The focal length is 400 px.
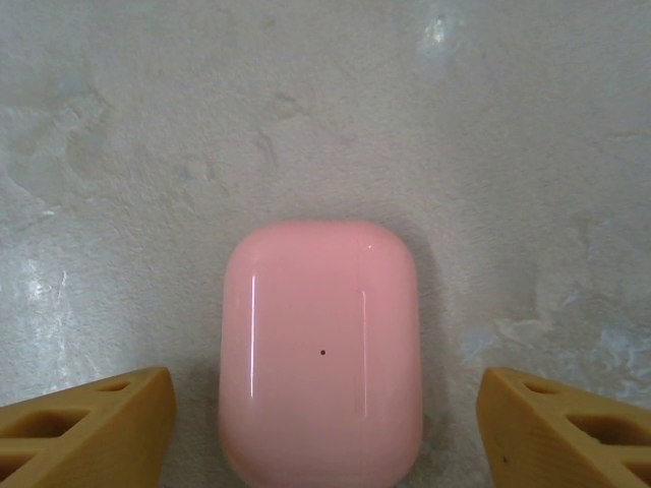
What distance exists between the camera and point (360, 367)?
8.2 cm

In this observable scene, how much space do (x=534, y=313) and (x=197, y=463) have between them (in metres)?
0.094

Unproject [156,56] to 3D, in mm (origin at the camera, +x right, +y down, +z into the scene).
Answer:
(-50, -55, 116)

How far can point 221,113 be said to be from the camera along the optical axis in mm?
113

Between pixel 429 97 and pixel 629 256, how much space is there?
72 millimetres

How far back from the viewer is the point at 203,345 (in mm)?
101

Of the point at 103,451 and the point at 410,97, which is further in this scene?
the point at 410,97

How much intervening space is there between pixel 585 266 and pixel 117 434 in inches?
4.70

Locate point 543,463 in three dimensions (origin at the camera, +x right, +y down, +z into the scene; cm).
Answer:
(3.7, 3.8, 6.8)

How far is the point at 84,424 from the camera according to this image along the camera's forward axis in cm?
6.6

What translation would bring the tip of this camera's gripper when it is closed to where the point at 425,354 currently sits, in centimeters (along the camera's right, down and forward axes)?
(2.5, -0.7, 0.9)

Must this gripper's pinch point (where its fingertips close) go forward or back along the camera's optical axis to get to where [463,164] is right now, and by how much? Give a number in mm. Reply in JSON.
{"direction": "forward", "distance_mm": 20}

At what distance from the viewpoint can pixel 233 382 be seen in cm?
8.2

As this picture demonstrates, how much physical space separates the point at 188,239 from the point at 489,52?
10.6cm

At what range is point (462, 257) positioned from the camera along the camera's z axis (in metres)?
0.108

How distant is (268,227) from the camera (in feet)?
0.304

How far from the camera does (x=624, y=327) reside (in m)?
0.107

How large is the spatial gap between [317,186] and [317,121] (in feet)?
0.064

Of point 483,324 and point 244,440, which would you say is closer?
point 244,440

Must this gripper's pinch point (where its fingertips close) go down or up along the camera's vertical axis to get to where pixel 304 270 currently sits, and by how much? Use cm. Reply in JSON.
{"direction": "up", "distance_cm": 3.0}

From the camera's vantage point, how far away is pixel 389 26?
122 millimetres

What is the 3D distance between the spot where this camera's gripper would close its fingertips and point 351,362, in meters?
0.017

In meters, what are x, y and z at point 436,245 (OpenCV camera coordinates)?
(0.030, 0.001, 0.109)

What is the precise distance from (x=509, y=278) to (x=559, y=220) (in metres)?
0.023

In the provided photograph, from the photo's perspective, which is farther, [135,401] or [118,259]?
[118,259]
